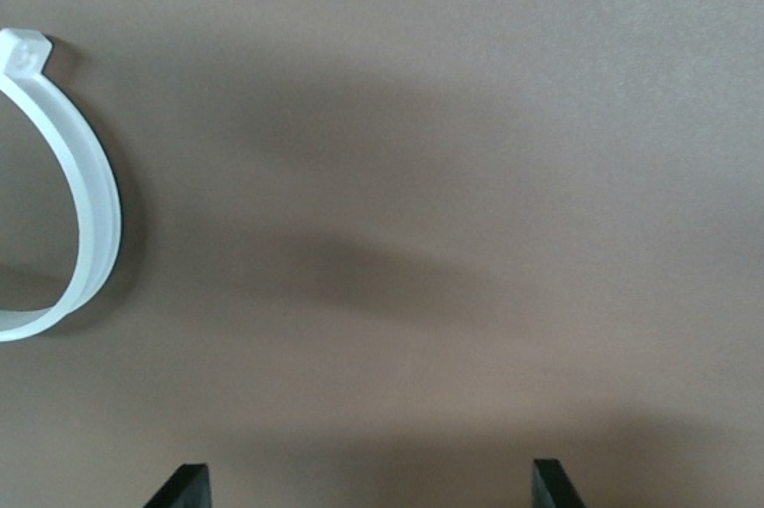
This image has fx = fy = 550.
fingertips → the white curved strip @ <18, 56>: 248 mm
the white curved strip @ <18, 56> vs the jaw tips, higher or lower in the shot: higher
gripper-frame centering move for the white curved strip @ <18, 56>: left by 170 mm / up by 152 mm
